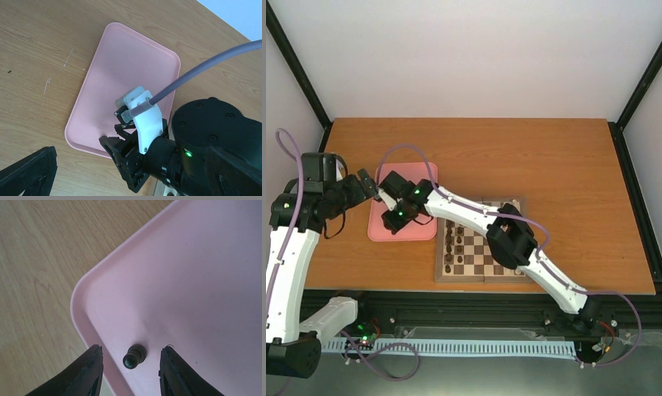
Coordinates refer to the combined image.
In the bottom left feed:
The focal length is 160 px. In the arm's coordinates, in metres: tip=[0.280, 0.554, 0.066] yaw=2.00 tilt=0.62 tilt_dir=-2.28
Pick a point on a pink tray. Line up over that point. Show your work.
Pink tray: at (204, 261)
Going straight down, the gripper lands at: (147, 342)
Error right in the picture: about 0.047 m
Error up in the picture: about 0.067 m
Picture right, in the arm's axes = (cos(yaw), sin(yaw)) = (cos(2.00), sin(2.00)) = (-0.416, 0.909)
Picture up, in the arm's axes = (-sin(yaw), cos(yaw)) = (-0.909, -0.416)
Move = error right * picture right + error up * picture up = 0.047 * (-0.416, 0.909) + 0.067 * (-0.909, -0.416) = (-0.080, 0.015) m
Goal = tip + move = (0.280, 0.554) + (-0.080, 0.015) = (0.200, 0.569) m
Length of the move = sqrt((-0.080)^2 + 0.015^2) = 0.081 m
Lined up to begin with (within 0.02 m)? 0.081 >= 0.02, so no
